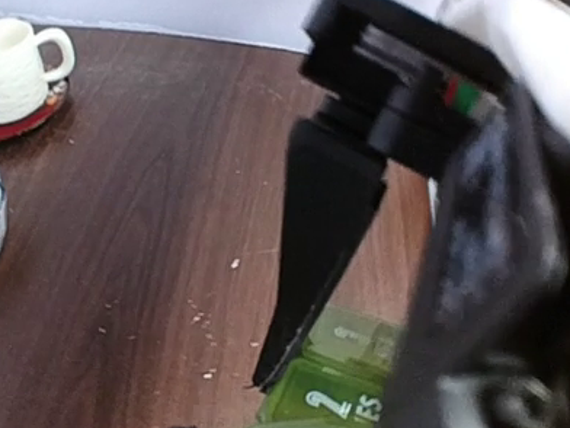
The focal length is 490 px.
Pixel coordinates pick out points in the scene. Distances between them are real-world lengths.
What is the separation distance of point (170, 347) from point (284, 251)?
0.278m

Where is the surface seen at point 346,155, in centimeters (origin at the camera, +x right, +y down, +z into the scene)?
(1.2, -1.1, 9.3)

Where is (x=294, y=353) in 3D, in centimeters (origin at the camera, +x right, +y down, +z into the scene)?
(0.2, 3.5, 12.1)

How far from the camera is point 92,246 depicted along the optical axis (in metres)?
0.405

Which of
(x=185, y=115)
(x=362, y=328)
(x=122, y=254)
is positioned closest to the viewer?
(x=362, y=328)

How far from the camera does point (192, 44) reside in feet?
2.100

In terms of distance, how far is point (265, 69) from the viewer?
61.6 centimetres

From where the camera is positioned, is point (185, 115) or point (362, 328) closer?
point (362, 328)

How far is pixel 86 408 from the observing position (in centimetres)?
31.3

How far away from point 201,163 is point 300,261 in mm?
395

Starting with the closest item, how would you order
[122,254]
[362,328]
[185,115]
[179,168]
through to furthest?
[362,328]
[122,254]
[179,168]
[185,115]

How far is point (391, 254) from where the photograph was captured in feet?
1.432

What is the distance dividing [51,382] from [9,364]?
0.039 meters

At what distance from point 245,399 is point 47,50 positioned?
1.501ft

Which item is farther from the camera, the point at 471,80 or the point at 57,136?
the point at 57,136

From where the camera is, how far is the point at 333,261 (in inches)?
4.06

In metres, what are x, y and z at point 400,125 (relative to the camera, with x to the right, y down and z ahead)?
(0.021, -0.016, 0.088)

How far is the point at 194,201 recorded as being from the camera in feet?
1.486

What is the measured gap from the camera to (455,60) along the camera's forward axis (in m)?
0.084

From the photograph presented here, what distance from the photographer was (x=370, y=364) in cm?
13.7

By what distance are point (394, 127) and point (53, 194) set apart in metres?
0.425

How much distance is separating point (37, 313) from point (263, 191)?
0.777 feet

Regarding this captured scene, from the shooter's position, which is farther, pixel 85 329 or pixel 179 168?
pixel 179 168
